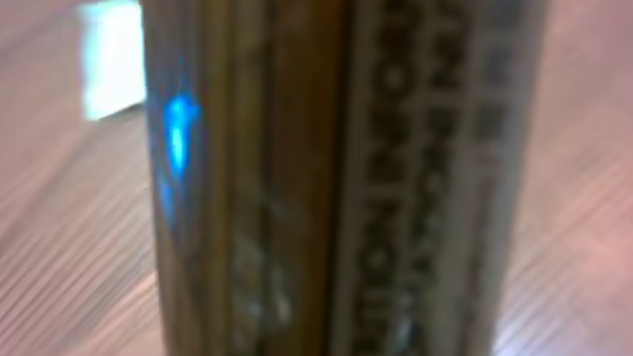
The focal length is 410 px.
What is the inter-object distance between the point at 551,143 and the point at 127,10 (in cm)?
35.4

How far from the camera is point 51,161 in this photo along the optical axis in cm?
31.9

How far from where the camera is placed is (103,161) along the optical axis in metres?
0.321

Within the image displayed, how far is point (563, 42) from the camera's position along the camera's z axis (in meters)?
0.332

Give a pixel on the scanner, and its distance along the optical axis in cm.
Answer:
(112, 58), 32.0 cm

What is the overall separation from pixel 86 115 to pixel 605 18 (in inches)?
16.64

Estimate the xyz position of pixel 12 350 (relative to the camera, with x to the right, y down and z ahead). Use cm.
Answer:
(-24.5, 13.9, 31.9)

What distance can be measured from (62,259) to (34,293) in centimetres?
3.6

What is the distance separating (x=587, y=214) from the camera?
33.3 centimetres

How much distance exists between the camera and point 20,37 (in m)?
0.318

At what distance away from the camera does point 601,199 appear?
33.3cm

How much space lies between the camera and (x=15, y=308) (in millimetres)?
319

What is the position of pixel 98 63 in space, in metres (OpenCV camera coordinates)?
(-0.176, -0.092, 0.320)

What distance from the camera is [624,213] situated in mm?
334

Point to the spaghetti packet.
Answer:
(338, 172)

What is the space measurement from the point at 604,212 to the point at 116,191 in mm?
388
